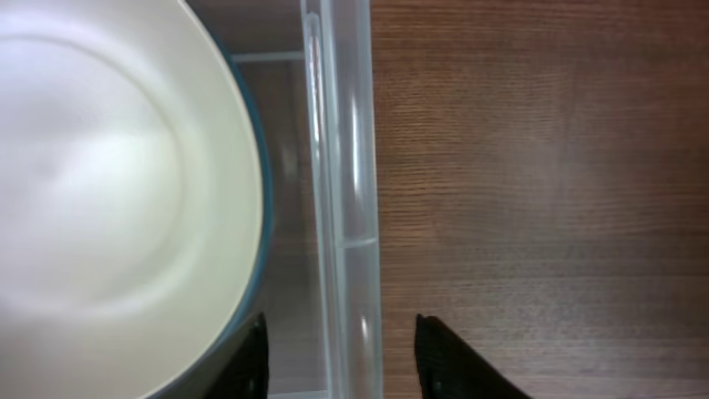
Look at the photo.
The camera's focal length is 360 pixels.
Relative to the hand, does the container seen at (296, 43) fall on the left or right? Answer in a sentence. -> Horizontally, the container seen at (296, 43) is offset from the gripper to the left.
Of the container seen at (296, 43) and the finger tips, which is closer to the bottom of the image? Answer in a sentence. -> The finger tips are closer to the bottom edge than the container seen at (296, 43).
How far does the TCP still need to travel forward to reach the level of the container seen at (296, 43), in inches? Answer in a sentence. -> For the fingertips to be even with the container seen at (296, 43), the arm must advance 6 in.
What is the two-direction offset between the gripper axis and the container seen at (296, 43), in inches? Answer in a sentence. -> Aligning the claw with the container seen at (296, 43) in gripper coordinates takes 1 in to the left and 3 in up.
